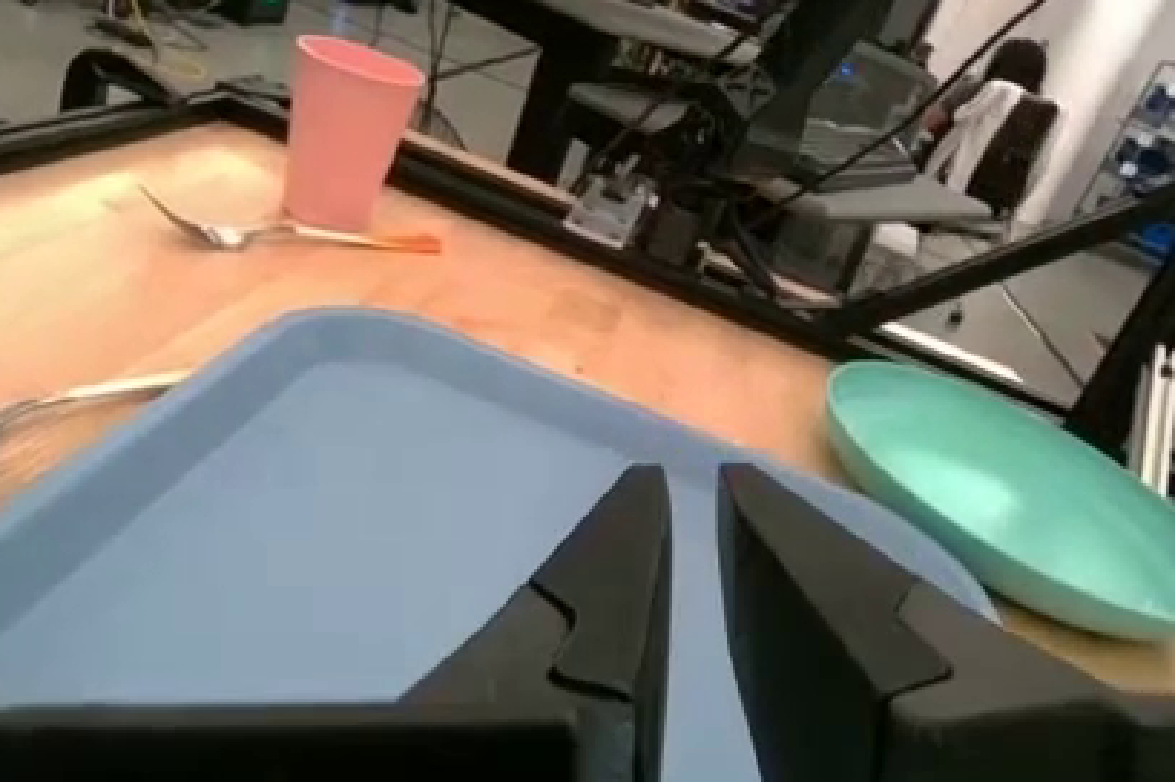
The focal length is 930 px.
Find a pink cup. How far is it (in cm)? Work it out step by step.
Pixel: (354, 81)
Edge pixels: (333, 225), (363, 46)
Apparent size = √((363 - 333)² + (225 - 46)²) = 181 px
Real size ≈ 11.6 cm
Depth = focal length · real size / apparent size = 930 · 11.6 / 181 = 59.6 cm
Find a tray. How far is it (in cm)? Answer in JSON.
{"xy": [259, 556], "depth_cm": 32.2}
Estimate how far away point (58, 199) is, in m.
0.507
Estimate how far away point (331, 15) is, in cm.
500.9
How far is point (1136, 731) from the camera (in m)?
0.035
